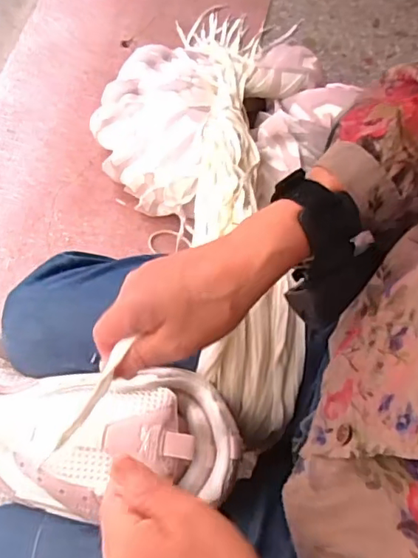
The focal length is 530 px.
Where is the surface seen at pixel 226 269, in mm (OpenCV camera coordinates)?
(10, -9, 307)

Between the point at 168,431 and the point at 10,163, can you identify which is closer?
the point at 168,431

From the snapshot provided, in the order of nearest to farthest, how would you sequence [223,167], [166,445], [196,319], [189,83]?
[196,319]
[166,445]
[223,167]
[189,83]

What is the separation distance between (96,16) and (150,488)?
1.106 m

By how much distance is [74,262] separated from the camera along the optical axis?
0.485m

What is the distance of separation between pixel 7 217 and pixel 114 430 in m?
0.662

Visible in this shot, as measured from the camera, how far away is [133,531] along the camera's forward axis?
0.293 meters

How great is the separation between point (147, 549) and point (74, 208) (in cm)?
75.8

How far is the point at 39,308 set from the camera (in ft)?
1.453

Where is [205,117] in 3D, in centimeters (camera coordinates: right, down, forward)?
(-0.6, -27.4, 84.8)

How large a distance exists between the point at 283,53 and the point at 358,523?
840 millimetres

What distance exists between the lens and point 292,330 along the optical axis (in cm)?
42.9

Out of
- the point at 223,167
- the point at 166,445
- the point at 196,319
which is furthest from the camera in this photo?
the point at 223,167

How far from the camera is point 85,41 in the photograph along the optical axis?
1.089m

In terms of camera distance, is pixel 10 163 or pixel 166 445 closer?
pixel 166 445

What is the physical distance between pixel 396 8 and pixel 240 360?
3.734 feet

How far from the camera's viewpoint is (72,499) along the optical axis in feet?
1.263

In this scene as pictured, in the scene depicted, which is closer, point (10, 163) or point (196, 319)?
point (196, 319)

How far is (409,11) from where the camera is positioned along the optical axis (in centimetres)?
121.0

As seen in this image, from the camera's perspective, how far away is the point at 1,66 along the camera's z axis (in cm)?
106.4

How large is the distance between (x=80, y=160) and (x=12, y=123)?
15.8cm

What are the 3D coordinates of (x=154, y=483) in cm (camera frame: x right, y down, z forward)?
(-3.0, 10.7, 31.1)

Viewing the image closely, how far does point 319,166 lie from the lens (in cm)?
33.1
